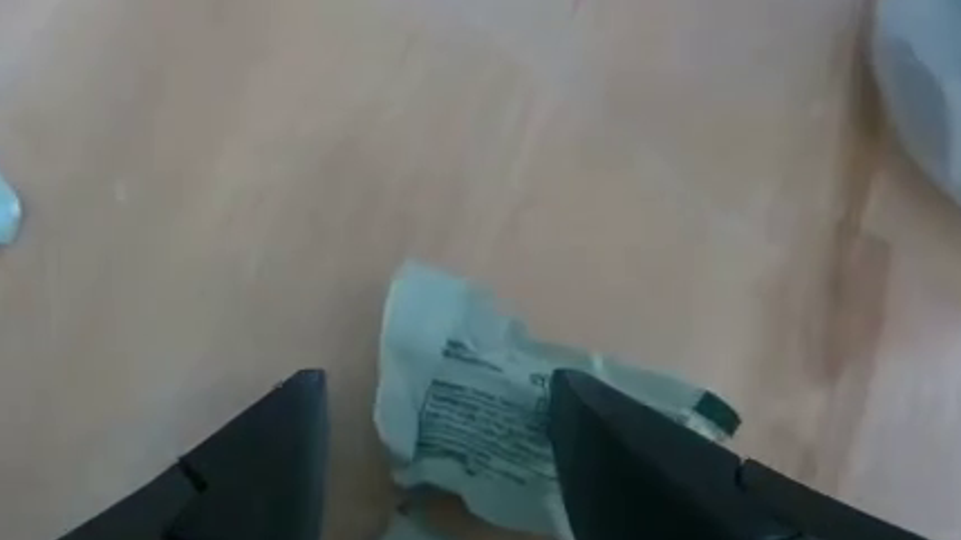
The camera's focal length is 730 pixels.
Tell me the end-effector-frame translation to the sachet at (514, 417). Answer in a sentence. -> The move is 9 mm to the right, 0 mm down and 1 mm back.
